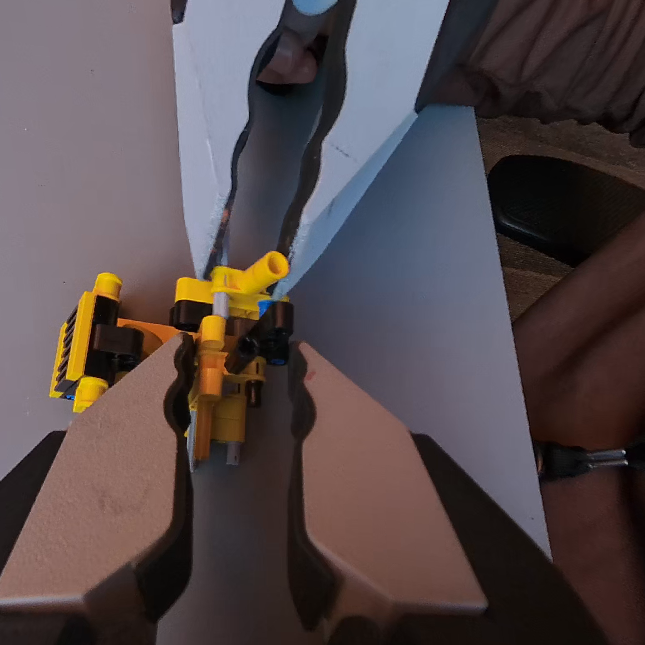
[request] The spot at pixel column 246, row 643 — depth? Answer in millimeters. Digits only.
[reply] 134
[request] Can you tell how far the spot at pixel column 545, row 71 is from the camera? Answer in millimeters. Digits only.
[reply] 299
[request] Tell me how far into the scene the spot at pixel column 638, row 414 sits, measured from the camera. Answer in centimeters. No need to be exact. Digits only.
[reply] 24
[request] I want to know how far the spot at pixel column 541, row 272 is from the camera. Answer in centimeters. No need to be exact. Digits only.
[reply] 129
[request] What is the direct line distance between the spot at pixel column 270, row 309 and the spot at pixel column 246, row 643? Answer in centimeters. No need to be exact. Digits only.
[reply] 11
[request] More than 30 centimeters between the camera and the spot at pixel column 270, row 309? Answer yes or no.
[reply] No
